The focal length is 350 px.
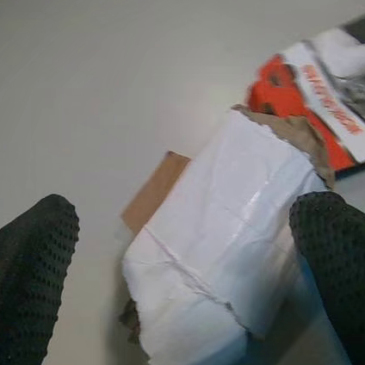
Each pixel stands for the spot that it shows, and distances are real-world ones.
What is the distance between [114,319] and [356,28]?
0.17m

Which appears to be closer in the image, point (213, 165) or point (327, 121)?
point (213, 165)

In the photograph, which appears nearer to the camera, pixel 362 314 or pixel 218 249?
pixel 362 314

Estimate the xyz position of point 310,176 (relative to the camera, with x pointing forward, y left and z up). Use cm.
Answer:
(11.2, -4.0, 0.2)

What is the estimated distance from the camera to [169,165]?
16.1 cm

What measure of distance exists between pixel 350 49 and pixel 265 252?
10.7 cm

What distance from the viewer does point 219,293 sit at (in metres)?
0.10

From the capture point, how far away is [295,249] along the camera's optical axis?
0.11 meters

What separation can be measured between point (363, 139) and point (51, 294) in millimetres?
124

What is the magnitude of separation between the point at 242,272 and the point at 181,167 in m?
0.07

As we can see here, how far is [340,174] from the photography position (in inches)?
5.70

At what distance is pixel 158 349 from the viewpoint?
99 millimetres

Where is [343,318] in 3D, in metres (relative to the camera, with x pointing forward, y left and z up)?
(0.080, -0.036, -0.030)

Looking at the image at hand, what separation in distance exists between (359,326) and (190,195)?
0.06 metres

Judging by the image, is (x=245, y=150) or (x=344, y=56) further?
(x=344, y=56)

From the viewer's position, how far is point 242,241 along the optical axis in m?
0.10

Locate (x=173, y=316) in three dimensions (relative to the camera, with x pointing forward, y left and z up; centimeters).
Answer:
(10.3, 0.3, -4.0)

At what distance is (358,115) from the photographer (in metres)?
0.14

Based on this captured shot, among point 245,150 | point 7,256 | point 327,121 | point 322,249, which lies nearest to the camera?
point 7,256

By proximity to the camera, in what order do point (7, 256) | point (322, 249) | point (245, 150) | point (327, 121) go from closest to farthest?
point (7, 256)
point (322, 249)
point (245, 150)
point (327, 121)

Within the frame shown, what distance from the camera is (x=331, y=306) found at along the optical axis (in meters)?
0.09

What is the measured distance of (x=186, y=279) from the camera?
104 mm

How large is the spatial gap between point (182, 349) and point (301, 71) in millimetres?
127
